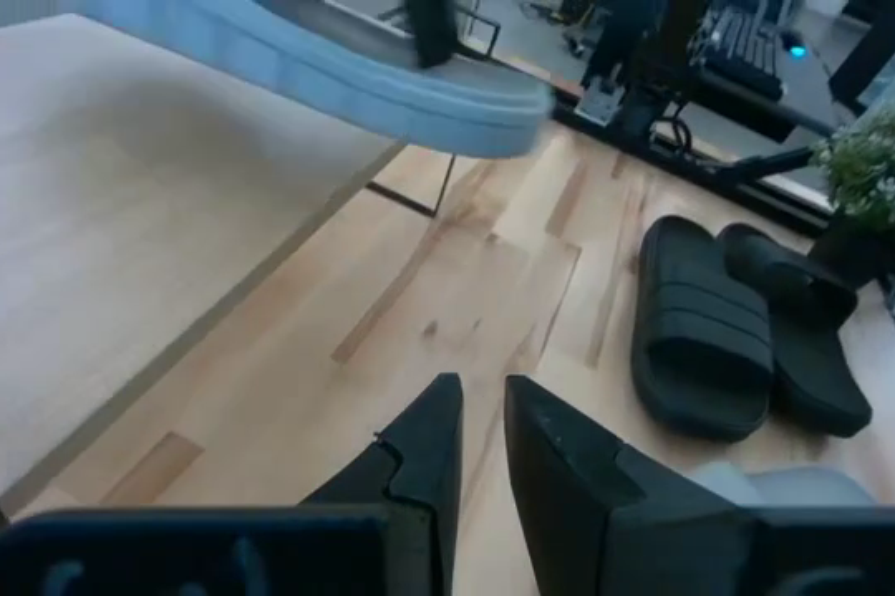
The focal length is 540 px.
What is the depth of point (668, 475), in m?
0.065
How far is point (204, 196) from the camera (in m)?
0.237
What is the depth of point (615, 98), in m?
0.710
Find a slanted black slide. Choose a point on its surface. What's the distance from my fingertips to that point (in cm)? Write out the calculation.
Where the fingertips would meet: at (485, 396), depth ≈ 11.0 cm
Slanted black slide: at (701, 358), depth ≈ 42.3 cm
Forward = object depth − fingertip depth = 42.3 − 11.0 = 31.3 cm
Right of the fingertips ≈ 20.1 cm
Down from the fingertips ≈ 2.5 cm
Distance = √(forward² + right² + down²) = √(31.3² + 20.1² + 2.5²) = 37.3 cm
